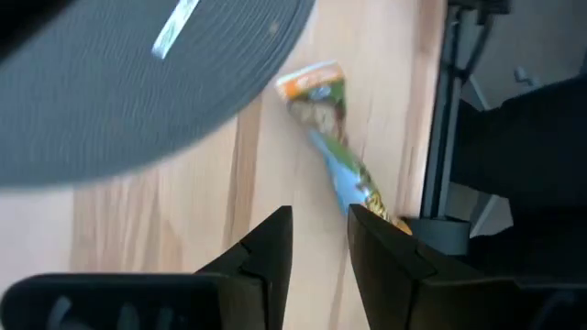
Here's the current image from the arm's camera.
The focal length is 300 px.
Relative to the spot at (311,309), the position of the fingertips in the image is higher.
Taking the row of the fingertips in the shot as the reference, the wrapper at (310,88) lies above it.
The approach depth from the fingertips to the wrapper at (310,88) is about 11.8 cm.
